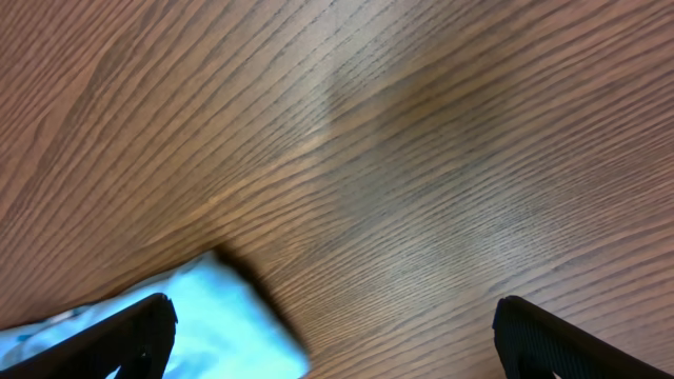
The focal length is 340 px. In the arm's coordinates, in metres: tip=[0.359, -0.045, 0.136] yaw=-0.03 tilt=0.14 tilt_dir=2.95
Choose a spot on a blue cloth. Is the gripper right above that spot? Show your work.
Blue cloth: at (235, 343)
Spot straight below the gripper: (364, 155)
Gap right in the picture ≈ -0.108 m
Gap up in the picture ≈ -0.180 m
Picture right, in the arm's axes = (cos(yaw), sin(yaw)) = (cos(-0.03), sin(-0.03)) = (1.000, -0.030)
Picture up, in the arm's axes = (-sin(yaw), cos(yaw)) = (0.030, 1.000)
Move = gap right * picture right + gap up * picture up = -0.108 * (1.000, -0.030) + (-0.180) * (0.030, 1.000) = (-0.113, -0.177) m
Target = tip + move = (0.359, -0.045) + (-0.113, -0.177) = (0.246, -0.222) m
Distance to move = sqrt((-0.113)^2 + (-0.177)^2) = 0.210 m
Lined up (within 0.02 m)? 0.210 >= 0.02, so no
